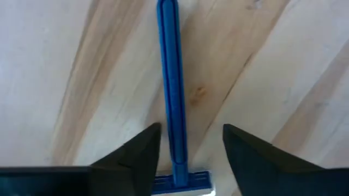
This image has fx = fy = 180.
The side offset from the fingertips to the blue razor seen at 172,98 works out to 0.5 inches to the left.
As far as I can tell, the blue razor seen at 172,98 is 3.5 inches from the camera.
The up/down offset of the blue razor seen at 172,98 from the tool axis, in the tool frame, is 1.0 inches up.
